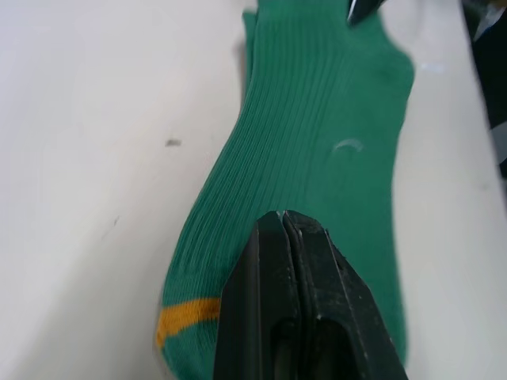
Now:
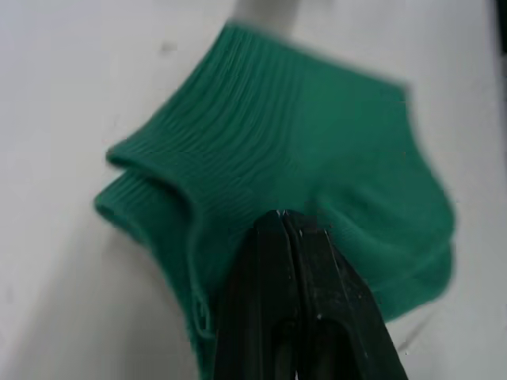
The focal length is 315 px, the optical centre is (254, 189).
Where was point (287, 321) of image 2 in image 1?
on the gripper
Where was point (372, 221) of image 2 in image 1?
hidden
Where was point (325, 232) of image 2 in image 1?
on the gripper
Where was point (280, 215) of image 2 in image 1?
on the gripper
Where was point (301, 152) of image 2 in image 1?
hidden
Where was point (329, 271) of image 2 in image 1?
on the gripper
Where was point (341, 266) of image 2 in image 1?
on the gripper
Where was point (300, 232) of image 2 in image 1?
on the gripper
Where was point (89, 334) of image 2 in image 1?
out of view
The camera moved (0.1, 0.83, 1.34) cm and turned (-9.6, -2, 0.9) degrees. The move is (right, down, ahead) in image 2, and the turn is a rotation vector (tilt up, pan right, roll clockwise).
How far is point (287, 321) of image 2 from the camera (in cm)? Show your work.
Match in image 1: it moves with the camera, so can't triangulate
Estimated depth ≈ 5.8 cm
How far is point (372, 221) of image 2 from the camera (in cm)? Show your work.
Match in image 1: hidden, so can't triangulate
Estimated depth ≈ 10.4 cm
